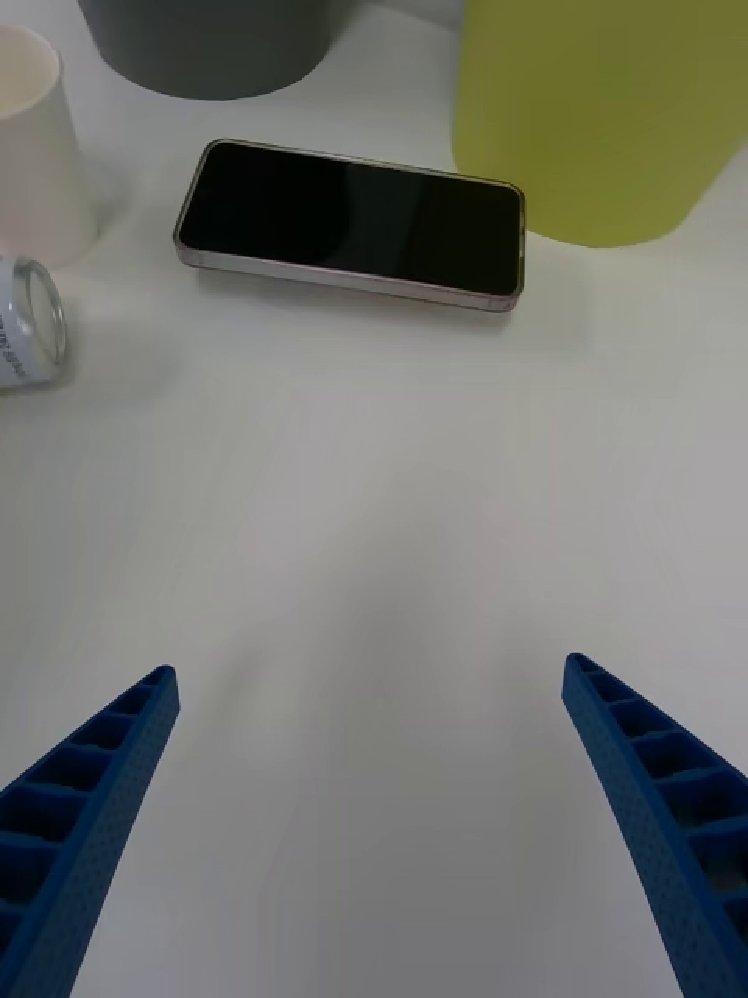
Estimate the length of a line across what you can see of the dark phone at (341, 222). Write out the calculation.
Real size ≈ 16.2 cm
Edges: (186, 199), (523, 250)
Size in the image = √((523 − 186)² + (250 − 199)²) = 341 px
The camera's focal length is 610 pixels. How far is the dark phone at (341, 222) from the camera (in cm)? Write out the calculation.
Distance from the camera = focal length × real size / size in the image = 610 × 16.2 / 341 = 29.0 cm
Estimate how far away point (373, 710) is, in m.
0.228
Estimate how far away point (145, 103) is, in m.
0.374
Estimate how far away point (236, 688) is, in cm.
22.8
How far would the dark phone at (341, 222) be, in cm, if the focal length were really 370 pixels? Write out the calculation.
Distance from the camera = focal length × real size / size in the image = 370 × 16.2 / 341 = 17.6 cm
